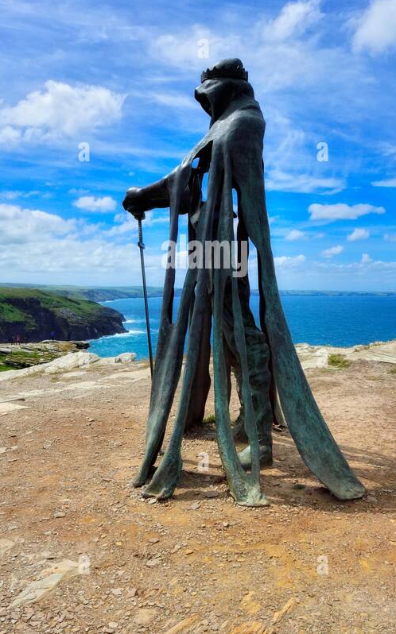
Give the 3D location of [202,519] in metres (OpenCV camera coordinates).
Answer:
(0.05, 2.40, 6.07)

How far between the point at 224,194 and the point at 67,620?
5260mm

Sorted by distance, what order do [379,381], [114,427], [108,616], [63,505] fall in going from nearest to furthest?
[108,616], [63,505], [114,427], [379,381]

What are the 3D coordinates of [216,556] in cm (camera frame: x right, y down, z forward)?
(19, 246, 527)

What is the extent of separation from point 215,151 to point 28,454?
5699 mm

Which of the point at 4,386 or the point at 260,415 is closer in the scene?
the point at 260,415

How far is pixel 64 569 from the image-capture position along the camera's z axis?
510 cm

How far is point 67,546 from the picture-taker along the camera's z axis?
5516 mm

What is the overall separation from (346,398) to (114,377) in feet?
22.6

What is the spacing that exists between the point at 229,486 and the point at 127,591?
2234 millimetres

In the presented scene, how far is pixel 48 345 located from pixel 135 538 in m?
36.3

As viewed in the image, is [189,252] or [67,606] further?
[189,252]

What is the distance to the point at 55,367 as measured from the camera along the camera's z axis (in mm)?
18048

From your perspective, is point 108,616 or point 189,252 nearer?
point 108,616

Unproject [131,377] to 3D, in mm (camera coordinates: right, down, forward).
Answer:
(-2002, 1814, 15203)

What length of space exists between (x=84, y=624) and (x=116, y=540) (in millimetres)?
1269

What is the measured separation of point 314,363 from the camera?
56.1 feet

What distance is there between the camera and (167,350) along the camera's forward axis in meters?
7.31

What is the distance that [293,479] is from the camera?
24.0 ft

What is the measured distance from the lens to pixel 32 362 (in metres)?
30.3

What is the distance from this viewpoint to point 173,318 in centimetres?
793

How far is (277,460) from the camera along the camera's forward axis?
8155 millimetres

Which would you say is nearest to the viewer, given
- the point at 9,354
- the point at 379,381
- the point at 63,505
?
the point at 63,505
